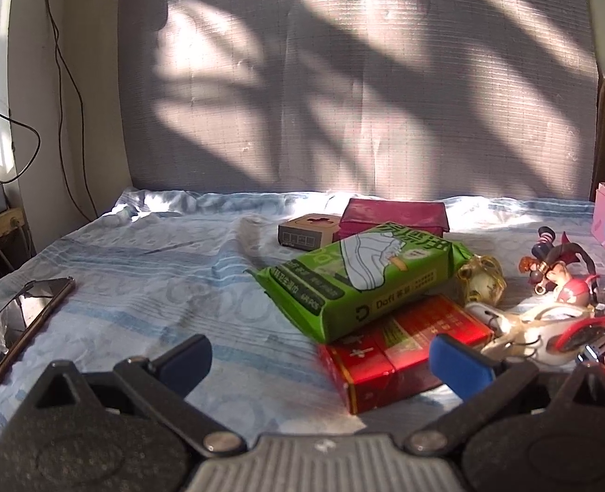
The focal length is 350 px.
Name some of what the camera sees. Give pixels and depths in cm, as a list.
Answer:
- yellowish trinket (482, 284): 22.0 cm
- green packet (358, 281): 19.3 cm
- grey mat (354, 75): 43.4 cm
- red box (401, 350): 16.9 cm
- red stapler (597, 342): 14.7 cm
- bed sheet (153, 262): 35.1 cm

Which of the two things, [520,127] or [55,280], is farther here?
[520,127]

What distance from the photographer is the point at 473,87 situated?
398mm

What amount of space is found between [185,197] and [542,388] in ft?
1.81

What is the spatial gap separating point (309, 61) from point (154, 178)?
325 mm

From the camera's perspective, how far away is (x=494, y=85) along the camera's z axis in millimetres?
389

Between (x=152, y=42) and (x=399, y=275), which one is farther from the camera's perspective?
(x=152, y=42)

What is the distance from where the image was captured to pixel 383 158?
1.550ft

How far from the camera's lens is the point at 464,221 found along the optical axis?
1.357 ft

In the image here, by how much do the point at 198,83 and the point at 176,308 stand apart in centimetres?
38.3

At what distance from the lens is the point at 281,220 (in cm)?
45.9

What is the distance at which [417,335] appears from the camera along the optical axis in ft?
0.59

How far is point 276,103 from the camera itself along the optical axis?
0.47 meters

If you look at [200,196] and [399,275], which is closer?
[399,275]

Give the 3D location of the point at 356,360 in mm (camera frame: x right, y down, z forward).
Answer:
(27, 58, 167)

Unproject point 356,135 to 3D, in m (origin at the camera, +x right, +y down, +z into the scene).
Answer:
(0.074, -0.155, 0.469)

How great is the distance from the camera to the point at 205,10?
1.420 feet

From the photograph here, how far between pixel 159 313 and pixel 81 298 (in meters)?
0.11
